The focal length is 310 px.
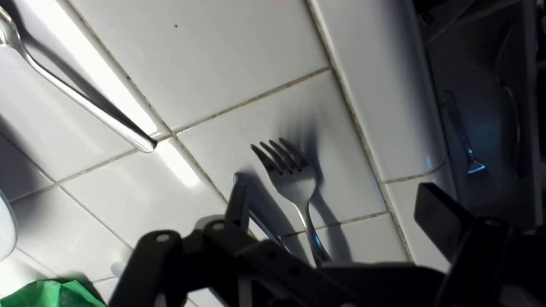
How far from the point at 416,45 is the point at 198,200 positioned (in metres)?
0.168

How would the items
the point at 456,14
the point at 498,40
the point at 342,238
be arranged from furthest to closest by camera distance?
the point at 498,40, the point at 456,14, the point at 342,238

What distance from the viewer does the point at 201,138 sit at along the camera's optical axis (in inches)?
7.54

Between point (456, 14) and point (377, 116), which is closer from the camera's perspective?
point (377, 116)

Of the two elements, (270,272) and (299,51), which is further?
(299,51)

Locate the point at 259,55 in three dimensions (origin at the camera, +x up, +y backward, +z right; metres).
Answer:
(0.050, -0.157, -0.008)

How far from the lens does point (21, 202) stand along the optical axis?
0.251 m

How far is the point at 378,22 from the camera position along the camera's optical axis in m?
0.141

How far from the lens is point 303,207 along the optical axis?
0.675 ft

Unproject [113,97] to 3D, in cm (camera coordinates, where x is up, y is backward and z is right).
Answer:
(3.4, -18.1, -9.4)

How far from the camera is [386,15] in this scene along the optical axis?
139 mm

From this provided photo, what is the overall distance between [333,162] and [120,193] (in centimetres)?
15.6

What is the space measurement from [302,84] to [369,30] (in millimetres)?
41

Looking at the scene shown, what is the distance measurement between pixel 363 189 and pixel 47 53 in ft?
0.648

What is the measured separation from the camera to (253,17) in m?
0.146

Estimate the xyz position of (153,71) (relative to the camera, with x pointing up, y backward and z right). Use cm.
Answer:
(4.5, -16.9, -6.6)

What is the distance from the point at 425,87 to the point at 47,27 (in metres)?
0.196

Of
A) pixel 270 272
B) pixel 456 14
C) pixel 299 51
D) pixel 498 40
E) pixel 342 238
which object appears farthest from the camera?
pixel 498 40

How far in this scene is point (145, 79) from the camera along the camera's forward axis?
0.172 metres

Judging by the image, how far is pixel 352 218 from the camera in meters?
0.218

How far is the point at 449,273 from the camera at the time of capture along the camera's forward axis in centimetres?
8.1

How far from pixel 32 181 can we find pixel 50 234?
0.065m

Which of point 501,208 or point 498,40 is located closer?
point 498,40
